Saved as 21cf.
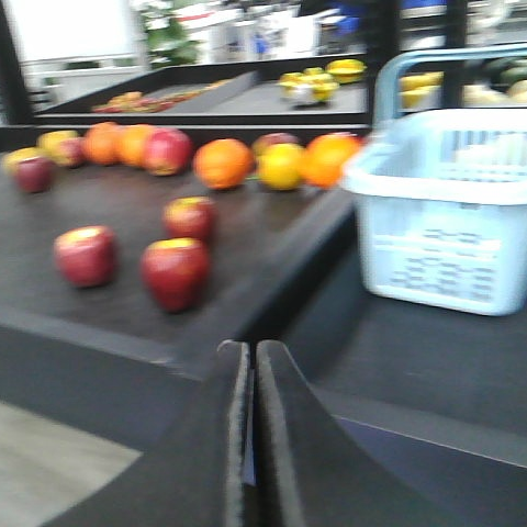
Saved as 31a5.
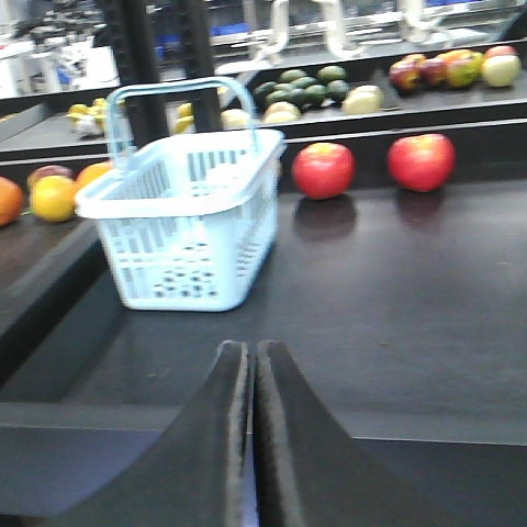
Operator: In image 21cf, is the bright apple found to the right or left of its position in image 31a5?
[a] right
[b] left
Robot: [b]
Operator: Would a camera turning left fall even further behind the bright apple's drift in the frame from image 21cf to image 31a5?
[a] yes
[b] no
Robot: [a]
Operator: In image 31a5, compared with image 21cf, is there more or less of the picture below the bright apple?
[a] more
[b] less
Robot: [a]
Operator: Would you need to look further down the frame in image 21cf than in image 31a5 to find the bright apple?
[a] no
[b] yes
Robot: [b]
